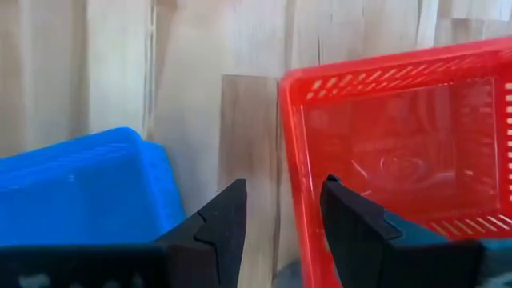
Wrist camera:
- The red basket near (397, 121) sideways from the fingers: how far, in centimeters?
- Right: 7.7 cm.
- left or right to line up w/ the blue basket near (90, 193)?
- Left.
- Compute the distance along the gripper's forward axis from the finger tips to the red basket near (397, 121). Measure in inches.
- 2.6 in.
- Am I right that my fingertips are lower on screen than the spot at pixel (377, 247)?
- No.
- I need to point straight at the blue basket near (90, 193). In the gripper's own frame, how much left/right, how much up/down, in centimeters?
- Left: 13.0 cm, down: 3.8 cm.
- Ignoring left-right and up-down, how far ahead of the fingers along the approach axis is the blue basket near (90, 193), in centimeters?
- 5.9 cm.
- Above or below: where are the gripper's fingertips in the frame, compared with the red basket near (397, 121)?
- Below.
